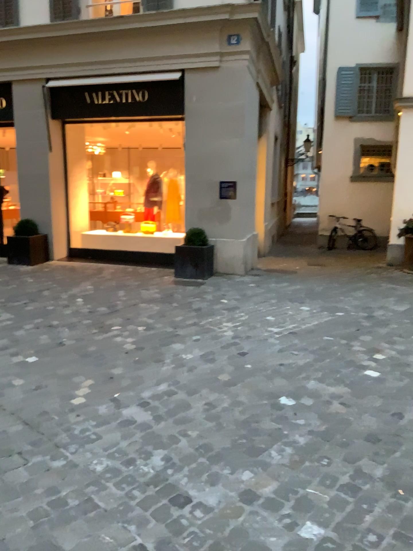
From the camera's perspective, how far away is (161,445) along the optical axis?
2414mm

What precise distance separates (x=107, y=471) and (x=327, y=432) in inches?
46.8

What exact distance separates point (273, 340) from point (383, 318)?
149cm

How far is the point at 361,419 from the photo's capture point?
2.68 m

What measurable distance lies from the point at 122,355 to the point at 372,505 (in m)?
2.25

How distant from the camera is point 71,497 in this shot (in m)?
2.01

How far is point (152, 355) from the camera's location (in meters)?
3.71

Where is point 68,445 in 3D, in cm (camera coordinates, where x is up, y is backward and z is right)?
(-92, -242, -72)

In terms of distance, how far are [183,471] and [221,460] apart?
207 millimetres

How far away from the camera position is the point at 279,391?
3053 millimetres

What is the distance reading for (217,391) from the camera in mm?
3053

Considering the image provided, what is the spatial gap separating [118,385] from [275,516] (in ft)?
5.06

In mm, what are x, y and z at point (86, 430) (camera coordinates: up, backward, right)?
(-897, -2562, -666)

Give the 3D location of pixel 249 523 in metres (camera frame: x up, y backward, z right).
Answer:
(-1.03, -1.87, 0.18)

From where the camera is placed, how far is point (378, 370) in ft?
11.2

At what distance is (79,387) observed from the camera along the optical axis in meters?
3.11

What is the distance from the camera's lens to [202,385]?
124 inches
